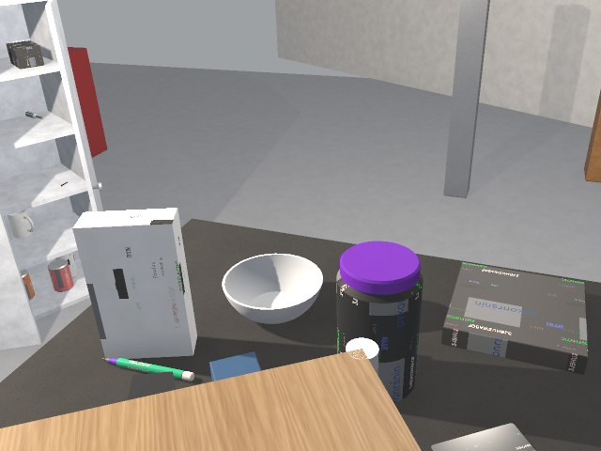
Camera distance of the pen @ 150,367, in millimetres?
About 615 mm
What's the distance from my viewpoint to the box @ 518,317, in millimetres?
About 643 mm
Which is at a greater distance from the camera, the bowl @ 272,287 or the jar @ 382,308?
The bowl
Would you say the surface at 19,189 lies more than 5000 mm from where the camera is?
Nope
